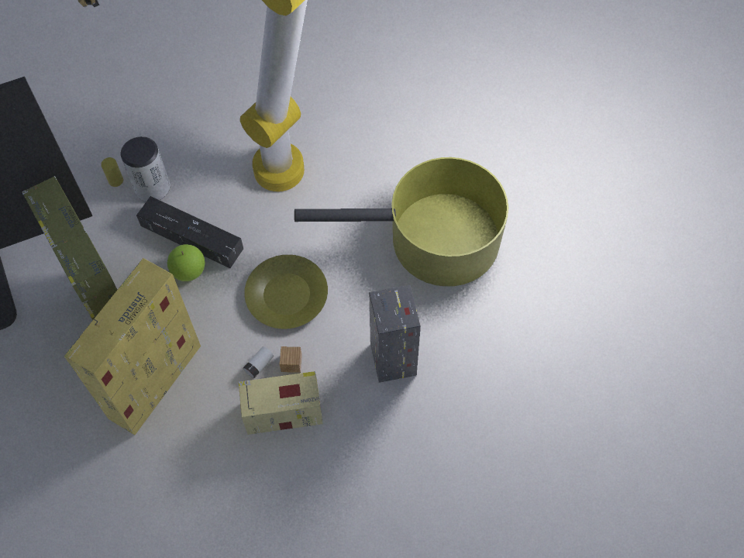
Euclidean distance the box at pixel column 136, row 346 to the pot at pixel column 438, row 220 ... 2.0 feet
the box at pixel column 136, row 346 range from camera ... 4.9 feet
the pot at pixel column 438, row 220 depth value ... 6.0 feet
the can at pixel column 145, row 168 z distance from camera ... 5.8 feet
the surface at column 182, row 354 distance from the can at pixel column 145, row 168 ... 1.1 feet
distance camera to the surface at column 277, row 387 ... 5.2 feet
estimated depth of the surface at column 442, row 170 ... 5.9 feet
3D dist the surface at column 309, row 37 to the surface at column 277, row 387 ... 2.6 feet
